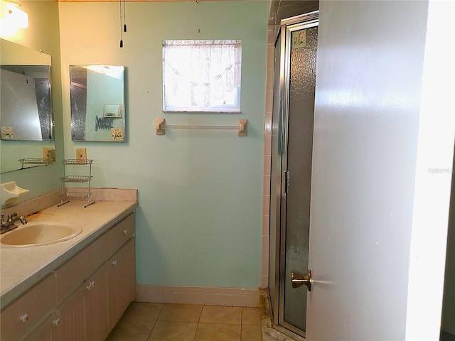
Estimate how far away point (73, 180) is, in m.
2.686
